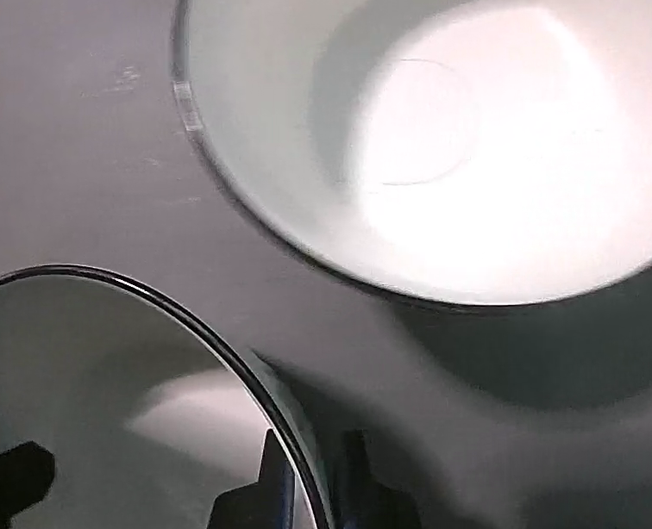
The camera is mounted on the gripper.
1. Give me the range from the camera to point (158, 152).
Approx. 16.2cm
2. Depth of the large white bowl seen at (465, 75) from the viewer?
Approx. 14.3cm
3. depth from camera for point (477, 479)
Approx. 13.7cm
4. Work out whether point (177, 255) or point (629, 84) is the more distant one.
Point (177, 255)
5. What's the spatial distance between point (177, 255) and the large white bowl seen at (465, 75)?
Approx. 10.1cm
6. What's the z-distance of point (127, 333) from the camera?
Approx. 13.9cm
